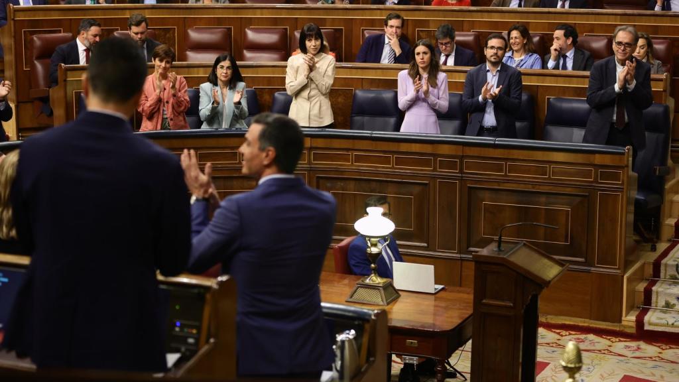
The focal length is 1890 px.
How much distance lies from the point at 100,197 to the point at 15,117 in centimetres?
1219

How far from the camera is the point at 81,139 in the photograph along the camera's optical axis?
3.60m

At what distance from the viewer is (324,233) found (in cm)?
485

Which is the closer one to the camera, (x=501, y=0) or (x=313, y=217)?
(x=313, y=217)

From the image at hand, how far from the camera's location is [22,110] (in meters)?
15.5

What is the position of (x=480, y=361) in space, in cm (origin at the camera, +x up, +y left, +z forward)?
(-68, -56, 751)

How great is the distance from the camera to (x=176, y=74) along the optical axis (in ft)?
41.1

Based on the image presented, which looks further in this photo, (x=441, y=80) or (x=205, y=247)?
(x=441, y=80)

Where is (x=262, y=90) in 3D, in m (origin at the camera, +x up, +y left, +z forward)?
(0.76, 0.58, 14.26)

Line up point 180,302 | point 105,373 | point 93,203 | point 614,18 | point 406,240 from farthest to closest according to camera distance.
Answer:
point 614,18, point 406,240, point 180,302, point 93,203, point 105,373

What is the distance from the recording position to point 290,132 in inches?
189

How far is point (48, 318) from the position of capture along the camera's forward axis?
141 inches

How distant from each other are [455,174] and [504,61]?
361 centimetres

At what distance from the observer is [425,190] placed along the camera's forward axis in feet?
36.4

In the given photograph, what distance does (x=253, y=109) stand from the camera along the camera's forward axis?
13977 millimetres

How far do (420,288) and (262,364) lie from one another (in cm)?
364

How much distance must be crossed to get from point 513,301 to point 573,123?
5141 millimetres

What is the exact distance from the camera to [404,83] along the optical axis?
1213 cm

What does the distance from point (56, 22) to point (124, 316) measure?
12.5 m

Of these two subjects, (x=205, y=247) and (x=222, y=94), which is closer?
(x=205, y=247)

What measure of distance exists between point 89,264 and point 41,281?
102 millimetres

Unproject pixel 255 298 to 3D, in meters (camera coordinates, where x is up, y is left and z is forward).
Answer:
(-0.27, 0.21, 4.73)

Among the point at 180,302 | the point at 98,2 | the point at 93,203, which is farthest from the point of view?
the point at 98,2
